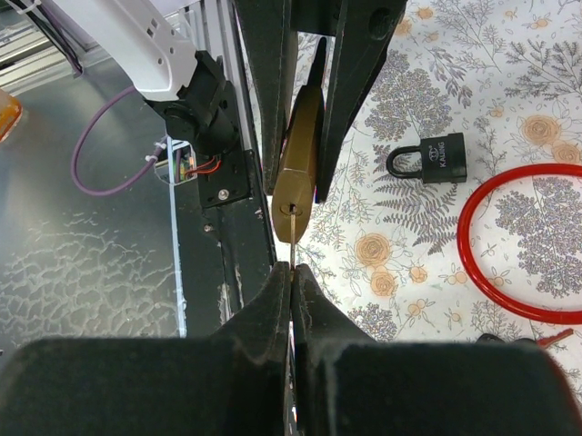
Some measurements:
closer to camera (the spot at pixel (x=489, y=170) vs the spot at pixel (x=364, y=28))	the spot at pixel (x=364, y=28)
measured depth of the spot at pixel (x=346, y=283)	44.6 centimetres
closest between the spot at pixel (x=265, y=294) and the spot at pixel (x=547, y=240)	the spot at pixel (x=265, y=294)
